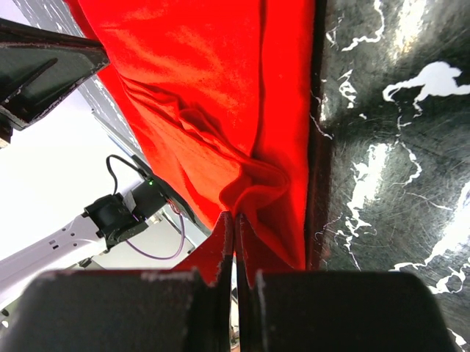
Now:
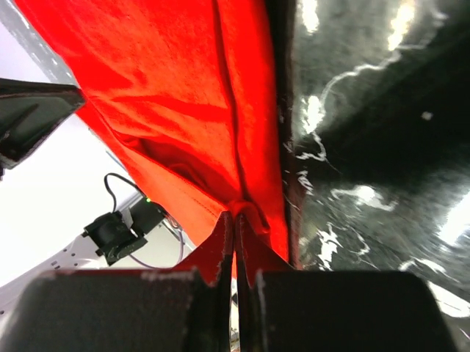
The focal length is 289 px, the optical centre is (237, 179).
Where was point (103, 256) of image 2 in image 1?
[103, 238]
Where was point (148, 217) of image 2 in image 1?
[150, 201]
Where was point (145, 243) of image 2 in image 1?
[146, 227]
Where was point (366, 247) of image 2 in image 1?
[417, 170]
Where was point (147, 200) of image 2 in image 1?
[150, 183]
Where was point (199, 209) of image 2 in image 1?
[210, 160]
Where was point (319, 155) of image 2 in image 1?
[375, 33]
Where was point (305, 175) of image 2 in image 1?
[349, 77]
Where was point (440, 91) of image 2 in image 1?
out of view
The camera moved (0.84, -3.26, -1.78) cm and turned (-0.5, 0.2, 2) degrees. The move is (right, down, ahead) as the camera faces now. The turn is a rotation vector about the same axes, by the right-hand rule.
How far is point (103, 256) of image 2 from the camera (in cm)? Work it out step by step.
Match in image 1: (103, 238)
Lens distortion: small
With the camera's turn undone = (103, 238) rotated by (0.5, -0.2, -2) degrees = (104, 240)
Disparity in y = 240 - 256 = -16 px
Pixels from centre = 240 - 179 = 61 px
Depth = (focal length * move down - pixels from centre * move ahead) / disparity = (289 * (-3.26) - 61 * (-1.78)) / (-16) = (-942.14 - (-108.58)) / (-16) = -833.56 / (-16) = 52.1 cm
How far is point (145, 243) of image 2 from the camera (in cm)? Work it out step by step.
Match in image 1: (146, 227)
Lens distortion: small
With the camera's turn undone = (146, 227) rotated by (0.5, -0.2, -2) degrees = (147, 228)
Disparity in y = 228 - 243 = -15 px
Pixels from centre = 228 - 179 = 49 px
Depth = (focal length * move down - pixels from centre * move ahead) / disparity = (289 * (-3.26) - 49 * (-1.78)) / (-15) = (-942.14 - (-87.22)) / (-15) = -854.92 / (-15) = 57.0 cm
